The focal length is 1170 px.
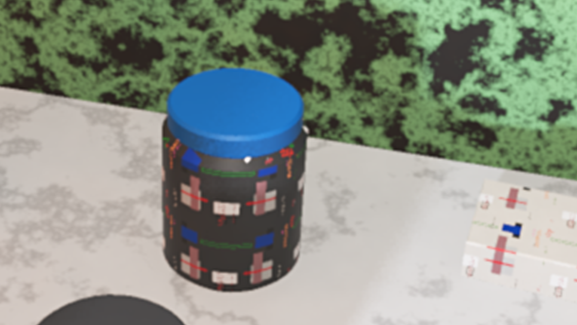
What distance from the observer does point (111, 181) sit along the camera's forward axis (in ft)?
2.59

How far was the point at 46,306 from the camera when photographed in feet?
2.25

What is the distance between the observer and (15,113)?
85.4 cm

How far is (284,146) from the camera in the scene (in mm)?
656

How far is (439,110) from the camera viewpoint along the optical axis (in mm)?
970

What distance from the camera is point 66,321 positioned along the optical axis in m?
0.48

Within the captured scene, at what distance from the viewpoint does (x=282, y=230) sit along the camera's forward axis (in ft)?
2.25

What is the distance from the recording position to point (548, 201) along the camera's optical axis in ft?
2.47

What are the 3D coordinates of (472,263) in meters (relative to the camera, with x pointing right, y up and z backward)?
(0.111, -0.060, -0.721)

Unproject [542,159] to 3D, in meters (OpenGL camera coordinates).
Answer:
(0.207, 0.003, -0.975)

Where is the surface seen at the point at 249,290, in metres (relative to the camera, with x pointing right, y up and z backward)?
(-0.023, -0.075, -0.698)

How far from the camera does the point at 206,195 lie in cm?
65.9
